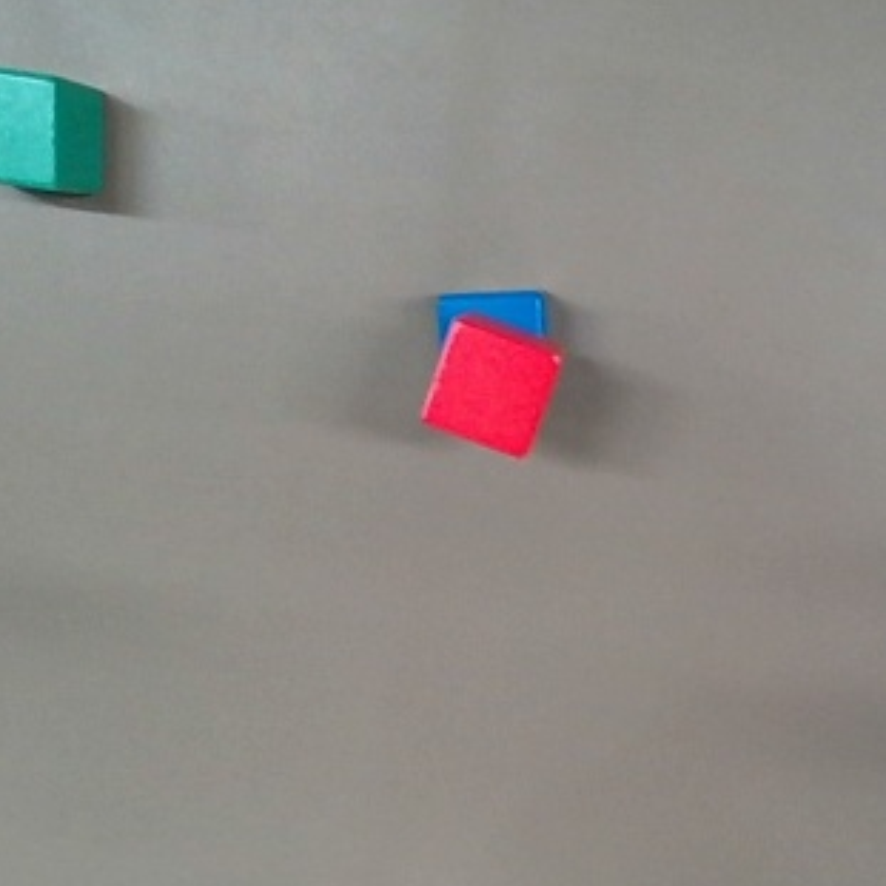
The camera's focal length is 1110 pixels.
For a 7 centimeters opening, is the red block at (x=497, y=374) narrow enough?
Yep.
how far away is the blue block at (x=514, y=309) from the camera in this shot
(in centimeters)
Approximately 52.0 centimeters.
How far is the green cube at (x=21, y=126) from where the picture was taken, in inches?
Approximately 19.5 inches.
